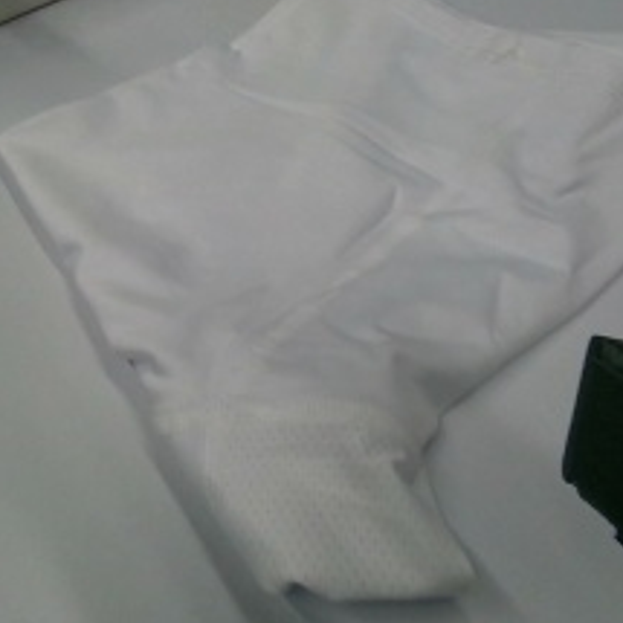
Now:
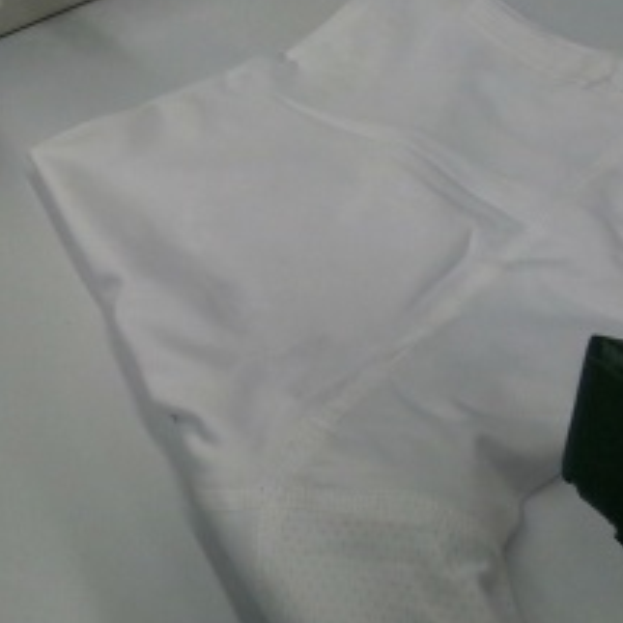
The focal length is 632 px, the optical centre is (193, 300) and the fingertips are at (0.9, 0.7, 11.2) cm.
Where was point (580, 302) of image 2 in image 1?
[492, 245]
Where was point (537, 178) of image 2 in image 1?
[454, 141]
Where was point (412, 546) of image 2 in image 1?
[337, 442]
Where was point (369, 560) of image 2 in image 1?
[301, 457]
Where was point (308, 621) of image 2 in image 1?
[249, 512]
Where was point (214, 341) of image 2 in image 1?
[166, 293]
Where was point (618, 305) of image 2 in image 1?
[524, 246]
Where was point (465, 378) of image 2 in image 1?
[387, 309]
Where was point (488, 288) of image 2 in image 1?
[410, 236]
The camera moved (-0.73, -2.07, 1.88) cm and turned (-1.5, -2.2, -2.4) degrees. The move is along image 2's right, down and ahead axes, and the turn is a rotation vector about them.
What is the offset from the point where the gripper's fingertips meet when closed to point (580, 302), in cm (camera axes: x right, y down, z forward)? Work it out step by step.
In image 1: (492, 245)
Lens distortion: small
Without the rotation = (492, 245) rotated by (1.5, 2.2, 2.4) degrees = (525, 240)
Parallax in y = 240 − 302 = -62 px
Pixels from centre = 240 − 300 = -60 px
Depth = (focal length × move down − pixels from centre × move ahead) ÷ parallax = (632 × (-2.07) − (-60) × 1.88) ÷ (-62) = (-1308.24 − (-112.8)) ÷ (-62) = -1195.44 ÷ (-62) = 19.3 cm
Right of the camera = (x − centre x) × depth ÷ focal length = (580 − 193) × 19.3 ÷ 632 = 11.8 cm
Down from the camera = (y − centre y) × depth ÷ focal length = (302 − 300) × 19.3 ÷ 632 = 0.1 cm
From the fingertips = (right, down, depth) − fingertips = (11.8, 0.1, 19.3) − (0.9, 0.7, 11.2) = (10.9, -0.6, 8.1) cm
Between the fingers? no
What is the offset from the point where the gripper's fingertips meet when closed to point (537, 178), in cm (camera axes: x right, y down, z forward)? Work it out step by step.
In image 1: (454, 141)
Lens distortion: small
Without the rotation = (454, 141) rotated by (1.5, 2.2, 2.4) degrees = (492, 132)
Parallax in y = 132 − 178 = -46 px
Pixels from centre = 132 − 300 = -168 px
Depth = (focal length × move down − pixels from centre × move ahead) ÷ parallax = (632 × (-2.07) − (-168) × 1.88) ÷ (-46) = (-1308.24 − (-315.84)) ÷ (-46) = -992.4 ÷ (-46) = 21.6 cm
Right of the camera = (x − centre x) × depth ÷ focal length = (537 − 193) × 21.6 ÷ 632 = 11.8 cm
Down from the camera = (y − centre y) × depth ÷ focal length = (178 − 300) × 21.6 ÷ 632 = -4.2 cm
From the fingertips = (right, down, depth) − fingertips = (11.8, -4.2, 21.6) − (0.9, 0.7, 11.2) = (10.9, -4.9, 10.4) cm
Between the fingers? no
